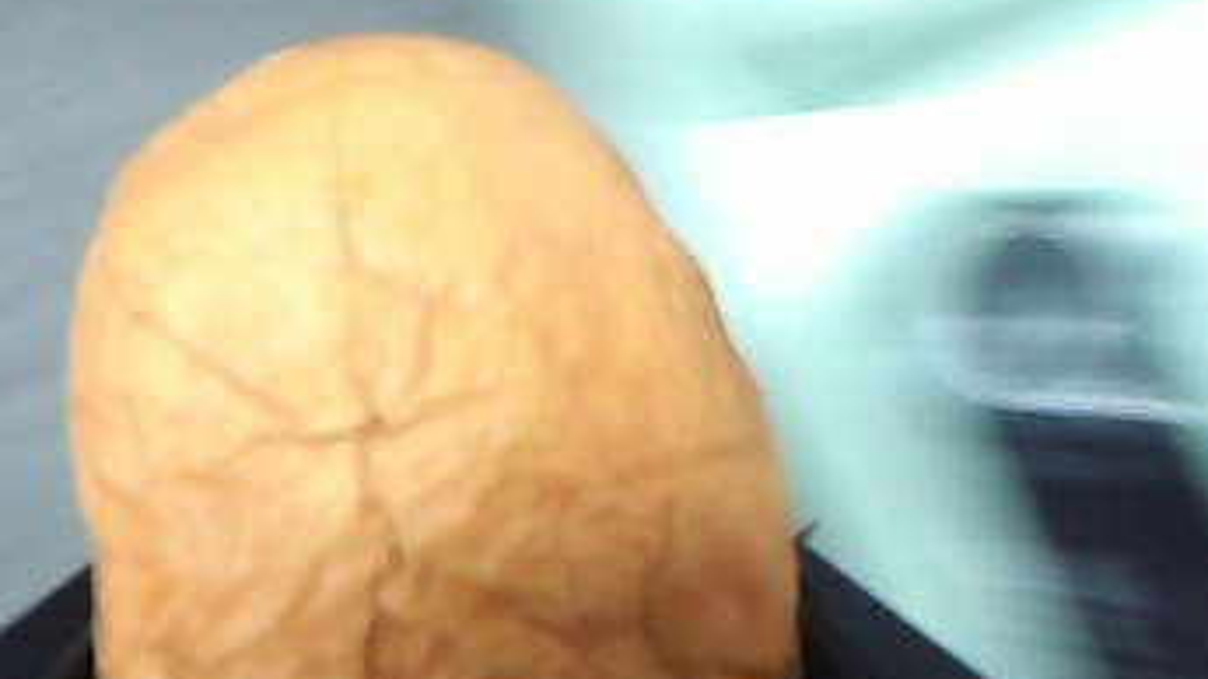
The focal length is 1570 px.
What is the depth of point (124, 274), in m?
0.105
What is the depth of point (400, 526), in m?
0.095
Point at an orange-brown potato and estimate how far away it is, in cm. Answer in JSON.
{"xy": [432, 488], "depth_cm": 9.5}
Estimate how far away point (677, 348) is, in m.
0.106
